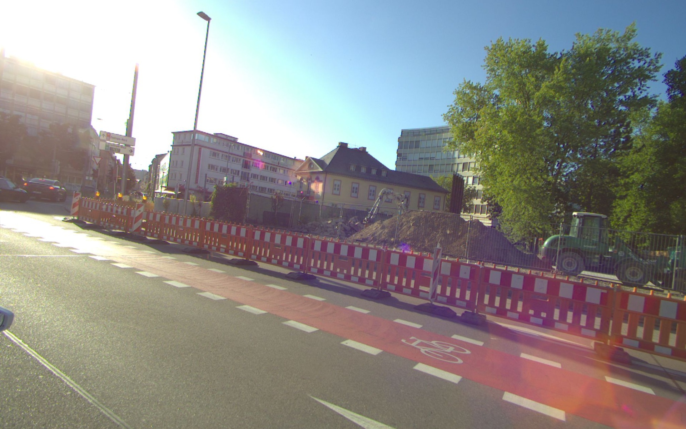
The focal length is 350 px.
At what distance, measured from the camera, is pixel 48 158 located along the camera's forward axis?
57.6 metres

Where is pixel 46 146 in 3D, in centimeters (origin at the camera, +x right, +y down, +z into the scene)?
(-4795, -1208, 5665)

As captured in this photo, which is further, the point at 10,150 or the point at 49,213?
the point at 10,150

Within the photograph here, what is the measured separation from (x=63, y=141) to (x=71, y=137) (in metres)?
6.80

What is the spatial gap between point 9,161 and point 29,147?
561 cm

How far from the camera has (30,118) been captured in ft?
196

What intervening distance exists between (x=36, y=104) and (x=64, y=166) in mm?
12335

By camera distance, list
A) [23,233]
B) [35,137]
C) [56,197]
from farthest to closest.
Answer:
[35,137]
[56,197]
[23,233]

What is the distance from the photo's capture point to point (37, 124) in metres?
60.6

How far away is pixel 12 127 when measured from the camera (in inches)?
2173

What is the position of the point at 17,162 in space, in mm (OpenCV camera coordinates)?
(-54842, -9920, 59091)

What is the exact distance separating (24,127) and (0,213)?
54464 mm

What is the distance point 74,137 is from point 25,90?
1072 cm

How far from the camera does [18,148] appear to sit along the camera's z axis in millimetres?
55041

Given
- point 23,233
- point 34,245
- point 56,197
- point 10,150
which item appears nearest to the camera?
point 34,245

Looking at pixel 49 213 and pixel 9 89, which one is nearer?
pixel 49 213

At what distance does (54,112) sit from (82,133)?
6.79 metres

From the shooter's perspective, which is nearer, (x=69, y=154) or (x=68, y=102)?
(x=69, y=154)

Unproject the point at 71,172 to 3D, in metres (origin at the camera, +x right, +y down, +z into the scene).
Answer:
(-50.16, -9.19, 64.68)

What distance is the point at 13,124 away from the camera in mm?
53930

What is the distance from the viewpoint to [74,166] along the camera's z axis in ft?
195

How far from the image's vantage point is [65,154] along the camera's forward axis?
189 ft

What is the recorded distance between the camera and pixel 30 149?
55727 mm
